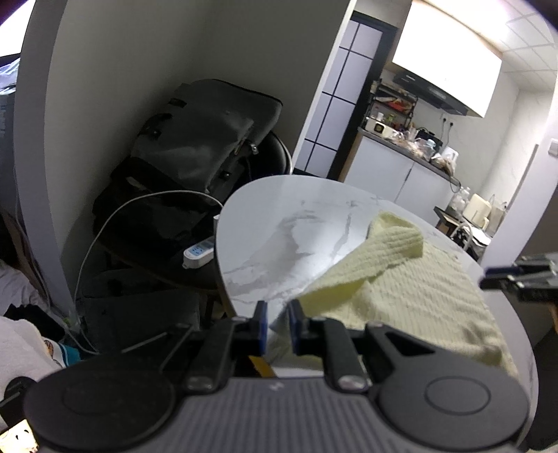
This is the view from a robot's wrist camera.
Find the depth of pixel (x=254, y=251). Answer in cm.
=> roughly 24.6 cm
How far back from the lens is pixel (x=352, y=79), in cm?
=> roughly 205.2 cm
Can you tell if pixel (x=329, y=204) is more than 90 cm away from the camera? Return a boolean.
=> false
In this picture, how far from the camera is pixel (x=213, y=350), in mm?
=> roughly 77 mm
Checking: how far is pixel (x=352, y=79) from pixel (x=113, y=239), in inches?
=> roughly 97.4 in
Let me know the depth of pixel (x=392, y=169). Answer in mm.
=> roughly 1915 mm
